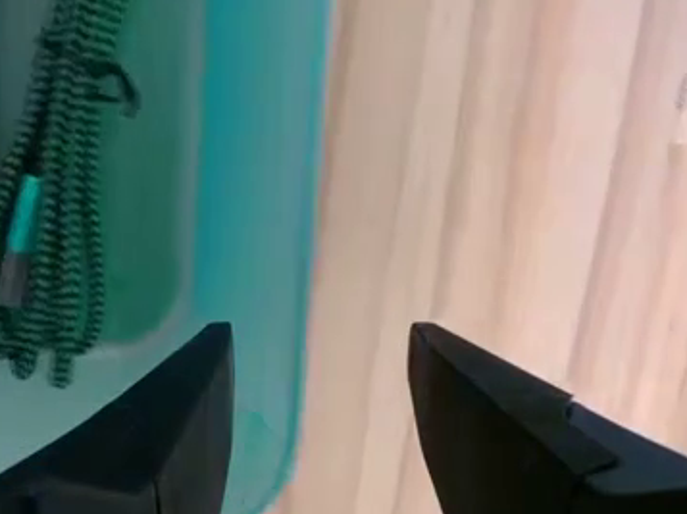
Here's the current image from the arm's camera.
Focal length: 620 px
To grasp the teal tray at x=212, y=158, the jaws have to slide left.
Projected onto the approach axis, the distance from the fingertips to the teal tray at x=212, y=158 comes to 55mm.
